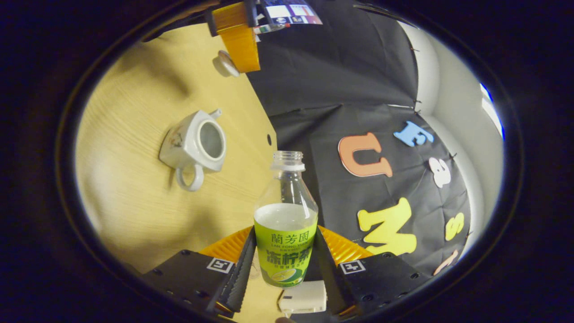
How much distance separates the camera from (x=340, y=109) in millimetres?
944

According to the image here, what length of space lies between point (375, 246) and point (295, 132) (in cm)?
84.2

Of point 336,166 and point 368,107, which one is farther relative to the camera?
point 368,107

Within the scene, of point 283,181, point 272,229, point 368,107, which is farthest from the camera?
point 368,107

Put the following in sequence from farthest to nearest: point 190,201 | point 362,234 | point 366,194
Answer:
1. point 366,194
2. point 362,234
3. point 190,201

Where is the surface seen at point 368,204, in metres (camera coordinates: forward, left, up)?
(0.567, -0.371, -0.206)

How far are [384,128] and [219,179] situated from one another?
1058 mm

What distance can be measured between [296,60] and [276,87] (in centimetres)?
24.5

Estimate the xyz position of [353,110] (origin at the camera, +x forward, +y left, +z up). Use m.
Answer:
(0.936, -0.492, 0.467)

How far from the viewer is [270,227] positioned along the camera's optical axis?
0.352ft

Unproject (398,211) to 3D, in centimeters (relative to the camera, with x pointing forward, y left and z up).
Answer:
(51.2, -53.4, -25.6)

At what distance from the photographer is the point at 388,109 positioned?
3.156 feet

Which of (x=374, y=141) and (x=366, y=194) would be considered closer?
(x=366, y=194)

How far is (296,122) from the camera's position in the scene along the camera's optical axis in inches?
36.63

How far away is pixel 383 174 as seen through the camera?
2.102ft

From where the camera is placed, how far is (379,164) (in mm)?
675

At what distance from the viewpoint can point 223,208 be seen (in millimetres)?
260

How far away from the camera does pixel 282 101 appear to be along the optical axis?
2.910 feet

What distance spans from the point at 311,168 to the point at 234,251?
0.643m

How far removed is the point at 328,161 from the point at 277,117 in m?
0.525

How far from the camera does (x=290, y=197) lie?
120 mm

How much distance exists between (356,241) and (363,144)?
23.52 inches

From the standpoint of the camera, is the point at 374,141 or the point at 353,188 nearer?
the point at 353,188
